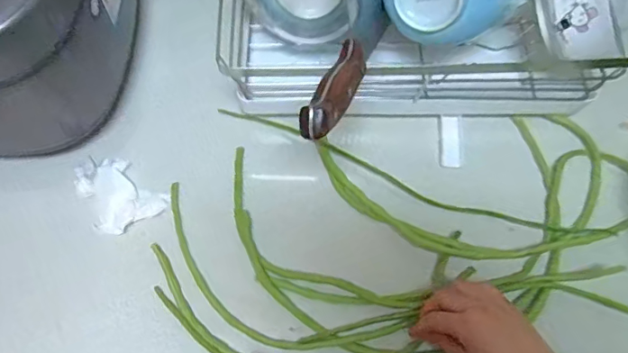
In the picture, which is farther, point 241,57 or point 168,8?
point 168,8

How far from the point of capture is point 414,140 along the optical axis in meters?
0.615

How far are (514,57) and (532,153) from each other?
0.116 m

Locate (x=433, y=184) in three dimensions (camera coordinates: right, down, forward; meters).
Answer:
(0.134, 0.009, 0.596)

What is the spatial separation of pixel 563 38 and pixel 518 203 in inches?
7.06

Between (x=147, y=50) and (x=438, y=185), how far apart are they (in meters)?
0.407

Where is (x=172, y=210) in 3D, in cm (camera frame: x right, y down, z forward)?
(-16.2, 3.8, 56.2)

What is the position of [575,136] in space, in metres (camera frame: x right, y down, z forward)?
(0.293, -0.046, 0.613)

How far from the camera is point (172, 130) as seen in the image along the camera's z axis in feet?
2.025

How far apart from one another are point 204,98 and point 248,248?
214 millimetres

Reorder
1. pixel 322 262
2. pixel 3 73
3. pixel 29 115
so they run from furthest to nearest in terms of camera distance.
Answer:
1. pixel 322 262
2. pixel 29 115
3. pixel 3 73

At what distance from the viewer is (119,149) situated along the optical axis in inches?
23.25

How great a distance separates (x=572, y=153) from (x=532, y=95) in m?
0.090

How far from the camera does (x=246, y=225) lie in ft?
1.821

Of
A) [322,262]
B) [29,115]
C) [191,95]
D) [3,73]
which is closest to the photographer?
[3,73]

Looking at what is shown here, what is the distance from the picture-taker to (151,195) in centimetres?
56.8

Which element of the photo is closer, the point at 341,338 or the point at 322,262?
the point at 341,338

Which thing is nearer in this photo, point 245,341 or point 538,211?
point 245,341

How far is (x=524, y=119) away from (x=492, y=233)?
14.6 cm

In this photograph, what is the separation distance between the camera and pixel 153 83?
0.638 m

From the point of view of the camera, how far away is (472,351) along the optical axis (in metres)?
0.450

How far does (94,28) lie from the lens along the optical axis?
1.619 feet

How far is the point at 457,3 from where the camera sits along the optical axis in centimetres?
48.2
